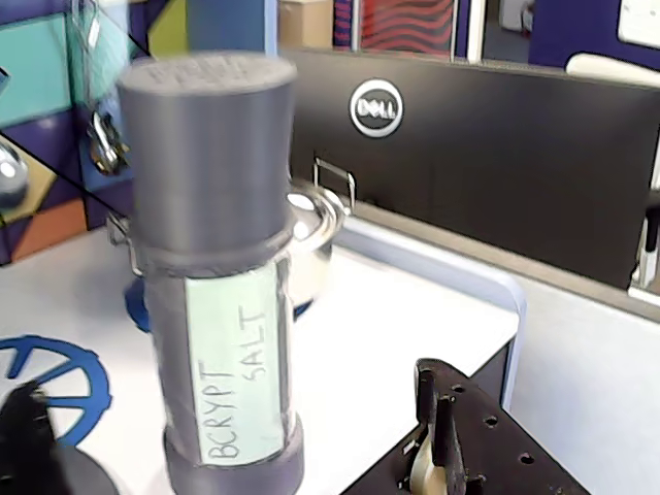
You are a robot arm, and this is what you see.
[request] Estimate how far from the lens the shiny silver pan at (309, 221) is.
[reply] 33.5 cm.
[request] Identify the one closer to the camera: the spot at (81, 405) or the spot at (177, 460).
[reply] The spot at (177, 460).
[request] So is the spot at (228, 424) further from the camera than 40 cm, would you say? Return a boolean.
[reply] False
